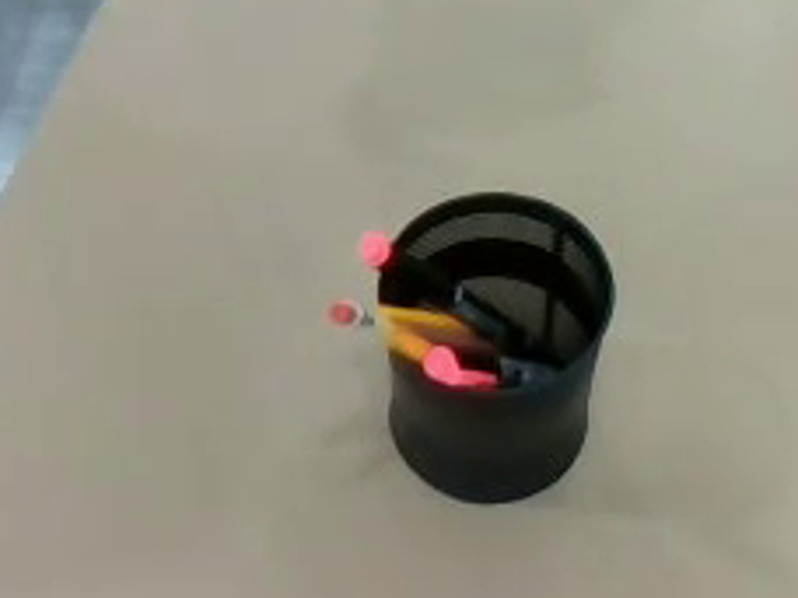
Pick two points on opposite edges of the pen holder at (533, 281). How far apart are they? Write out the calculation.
Real size ≈ 12.1 cm
Edge pixels: (497, 194), (497, 501)
Size in pixels = 501 - 194 = 307 px
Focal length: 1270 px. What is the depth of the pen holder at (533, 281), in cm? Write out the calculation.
Depth = focal length * real size / size in pixels = 1270 * 12.1 / 307 = 50.1 cm
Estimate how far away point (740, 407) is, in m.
0.526
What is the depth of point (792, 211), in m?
0.572
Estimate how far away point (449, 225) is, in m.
0.461
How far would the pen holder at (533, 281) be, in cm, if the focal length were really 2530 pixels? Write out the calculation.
Depth = focal length * real size / size in pixels = 2530 * 12.1 / 307 = 99.7 cm
